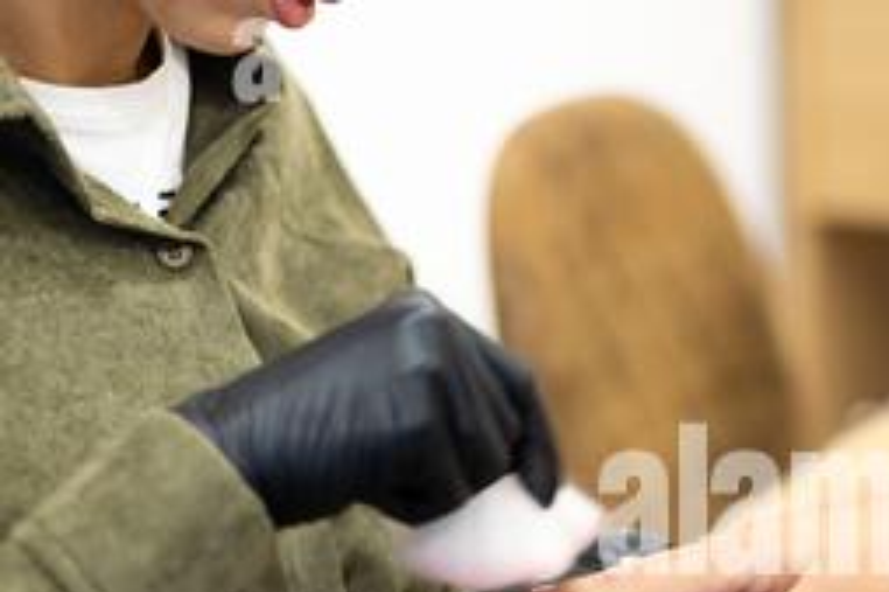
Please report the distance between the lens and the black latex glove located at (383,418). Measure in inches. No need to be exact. 43 in
